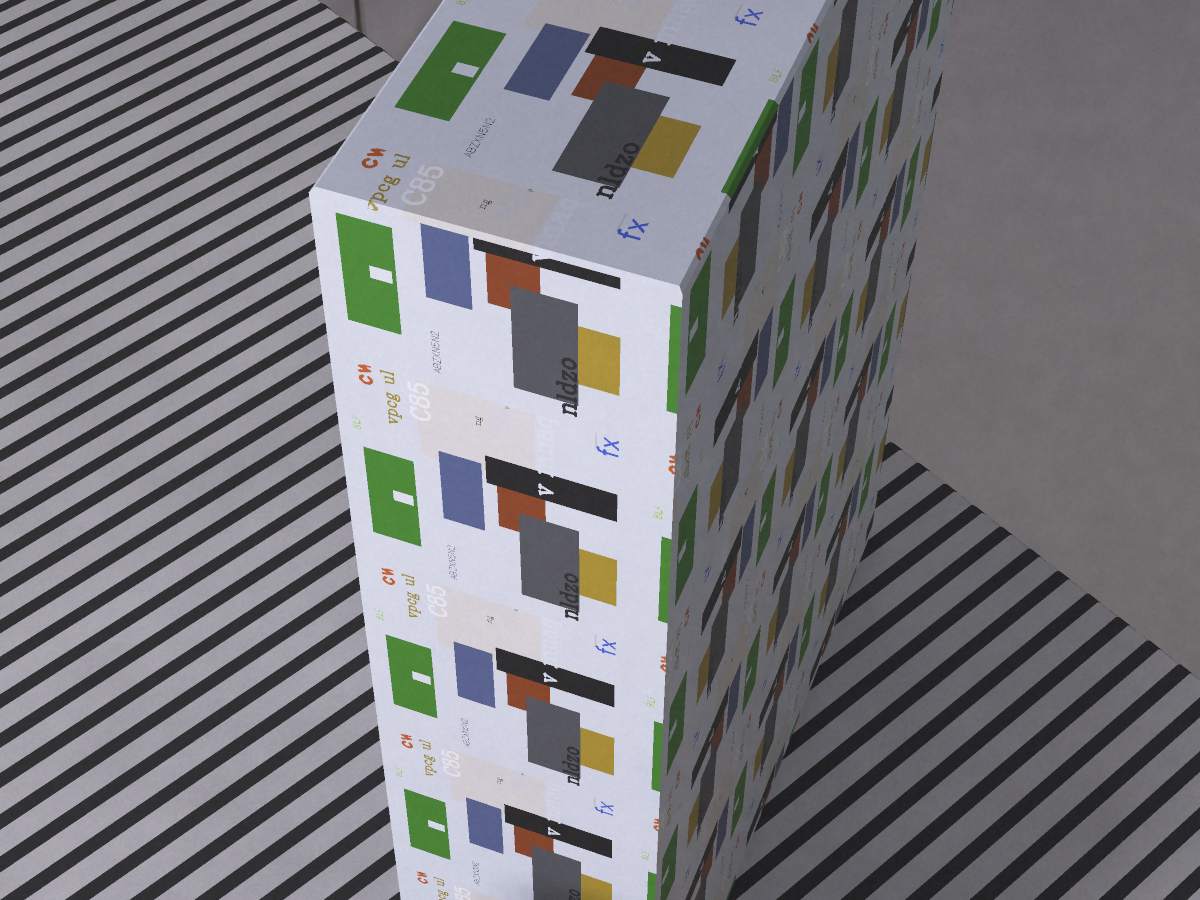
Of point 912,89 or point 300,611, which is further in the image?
point 300,611

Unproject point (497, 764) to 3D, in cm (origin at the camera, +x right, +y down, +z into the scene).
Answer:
(-2.0, 6.2, 43.3)

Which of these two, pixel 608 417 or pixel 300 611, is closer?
pixel 608 417

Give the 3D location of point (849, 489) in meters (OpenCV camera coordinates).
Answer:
(0.064, 0.010, 0.565)

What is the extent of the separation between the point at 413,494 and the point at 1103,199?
143.1cm

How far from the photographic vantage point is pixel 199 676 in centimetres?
60.9

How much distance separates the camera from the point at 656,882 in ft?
1.460

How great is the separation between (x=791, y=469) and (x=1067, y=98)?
55.90 inches

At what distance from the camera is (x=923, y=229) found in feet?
5.590

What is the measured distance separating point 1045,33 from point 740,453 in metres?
1.548

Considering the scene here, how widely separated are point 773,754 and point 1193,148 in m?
1.315

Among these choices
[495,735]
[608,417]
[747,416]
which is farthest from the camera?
[495,735]

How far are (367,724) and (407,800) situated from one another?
143mm

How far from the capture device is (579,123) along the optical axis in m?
0.340

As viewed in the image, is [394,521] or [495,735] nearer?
[394,521]

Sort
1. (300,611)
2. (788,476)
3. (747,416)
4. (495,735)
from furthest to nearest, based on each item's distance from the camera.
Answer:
(300,611) → (788,476) → (495,735) → (747,416)

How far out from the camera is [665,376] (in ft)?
1.087

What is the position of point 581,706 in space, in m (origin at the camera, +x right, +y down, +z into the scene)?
(-0.003, 0.048, 0.407)

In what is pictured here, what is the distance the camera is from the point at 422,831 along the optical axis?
18.32 inches

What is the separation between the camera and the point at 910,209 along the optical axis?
0.526m

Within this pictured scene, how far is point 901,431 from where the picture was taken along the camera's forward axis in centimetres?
156.6

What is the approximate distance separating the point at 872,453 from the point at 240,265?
0.236 meters

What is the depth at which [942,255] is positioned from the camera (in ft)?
5.528
